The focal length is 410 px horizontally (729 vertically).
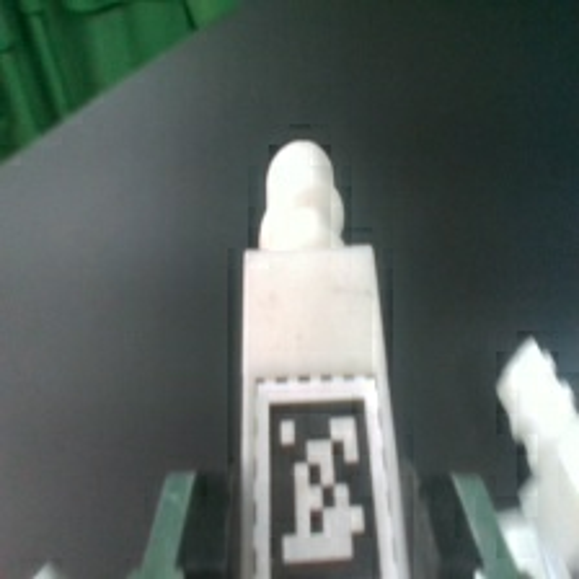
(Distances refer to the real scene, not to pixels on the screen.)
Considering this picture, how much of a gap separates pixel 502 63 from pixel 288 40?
0.468 ft

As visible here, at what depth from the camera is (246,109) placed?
24.6cm

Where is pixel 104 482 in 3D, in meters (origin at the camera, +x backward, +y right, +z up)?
(-0.171, -0.079, -0.046)

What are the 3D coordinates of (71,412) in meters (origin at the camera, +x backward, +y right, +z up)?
(-0.180, -0.098, -0.031)

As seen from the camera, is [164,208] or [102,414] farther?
[164,208]

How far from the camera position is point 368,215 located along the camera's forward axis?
0.733 ft

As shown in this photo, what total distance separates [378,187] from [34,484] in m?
0.184

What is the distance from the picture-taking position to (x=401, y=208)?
226mm

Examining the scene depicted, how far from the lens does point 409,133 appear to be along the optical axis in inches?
9.68

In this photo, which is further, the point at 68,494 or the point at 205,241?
the point at 205,241

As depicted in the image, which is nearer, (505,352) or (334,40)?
(505,352)

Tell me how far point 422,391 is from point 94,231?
170mm

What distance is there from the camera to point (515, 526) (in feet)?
0.472

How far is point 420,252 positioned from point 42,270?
0.192 m

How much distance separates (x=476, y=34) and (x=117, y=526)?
0.897ft

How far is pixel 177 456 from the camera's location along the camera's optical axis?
17.6 centimetres

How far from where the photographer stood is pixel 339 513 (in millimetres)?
72

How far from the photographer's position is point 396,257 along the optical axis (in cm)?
21.5

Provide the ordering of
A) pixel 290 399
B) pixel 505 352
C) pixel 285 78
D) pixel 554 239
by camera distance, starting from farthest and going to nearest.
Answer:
pixel 285 78 → pixel 554 239 → pixel 505 352 → pixel 290 399

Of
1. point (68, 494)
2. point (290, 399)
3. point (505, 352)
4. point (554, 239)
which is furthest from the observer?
point (554, 239)

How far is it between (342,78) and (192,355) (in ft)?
0.457

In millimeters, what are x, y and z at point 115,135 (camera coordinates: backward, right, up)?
(-235, -102, 48)

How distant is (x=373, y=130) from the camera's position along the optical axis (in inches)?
9.66
